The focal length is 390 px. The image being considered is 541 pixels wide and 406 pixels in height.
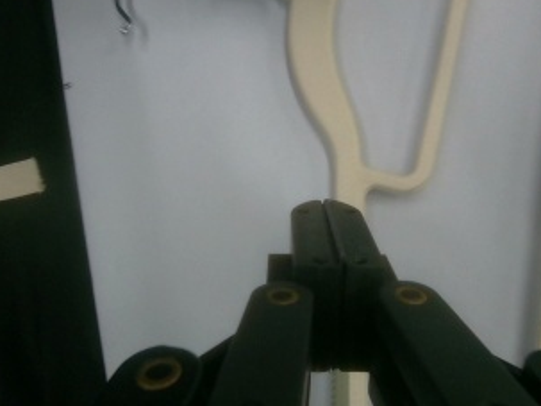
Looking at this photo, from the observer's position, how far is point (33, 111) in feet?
0.880

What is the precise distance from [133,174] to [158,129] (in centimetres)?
2.2

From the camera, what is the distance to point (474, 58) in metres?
0.155

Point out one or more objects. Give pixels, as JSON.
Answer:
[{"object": "hanger", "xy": [329, 106]}]

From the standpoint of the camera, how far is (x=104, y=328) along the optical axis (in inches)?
6.14

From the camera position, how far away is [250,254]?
0.153 m

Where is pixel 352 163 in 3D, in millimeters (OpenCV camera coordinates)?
(31, -15, 147)

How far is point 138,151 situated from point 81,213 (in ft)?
0.117

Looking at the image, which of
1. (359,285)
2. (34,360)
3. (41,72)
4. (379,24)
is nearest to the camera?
(359,285)

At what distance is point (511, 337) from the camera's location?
13.1cm

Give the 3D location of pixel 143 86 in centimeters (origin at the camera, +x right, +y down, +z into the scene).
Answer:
(-5.5, -5.1, 17.2)

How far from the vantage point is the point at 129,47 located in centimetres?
17.7

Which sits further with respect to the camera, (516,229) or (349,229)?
(516,229)

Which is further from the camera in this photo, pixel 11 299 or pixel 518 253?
pixel 11 299

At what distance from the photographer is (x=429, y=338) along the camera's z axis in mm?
60

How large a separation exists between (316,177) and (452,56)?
76mm

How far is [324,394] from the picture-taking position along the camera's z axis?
12.1cm
